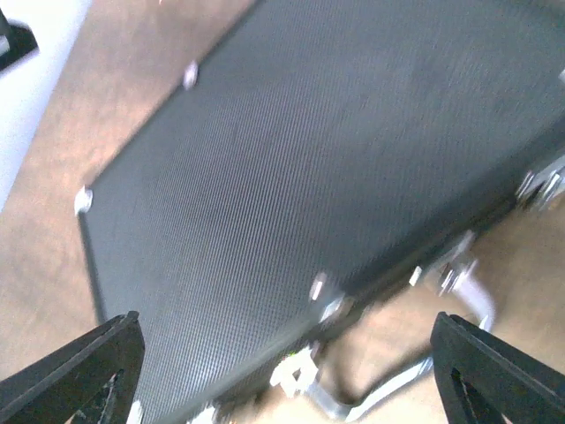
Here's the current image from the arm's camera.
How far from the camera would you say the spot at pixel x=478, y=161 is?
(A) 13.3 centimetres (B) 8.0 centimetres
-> (A) 13.3 centimetres
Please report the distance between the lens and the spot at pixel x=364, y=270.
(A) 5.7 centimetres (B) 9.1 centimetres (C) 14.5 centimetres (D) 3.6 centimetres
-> (C) 14.5 centimetres
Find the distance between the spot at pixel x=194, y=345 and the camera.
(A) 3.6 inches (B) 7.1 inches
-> (B) 7.1 inches
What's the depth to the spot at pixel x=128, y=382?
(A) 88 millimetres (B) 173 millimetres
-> (A) 88 millimetres
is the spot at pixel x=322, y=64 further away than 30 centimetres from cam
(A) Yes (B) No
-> (B) No
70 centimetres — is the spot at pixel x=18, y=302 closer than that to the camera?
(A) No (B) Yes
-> (B) Yes
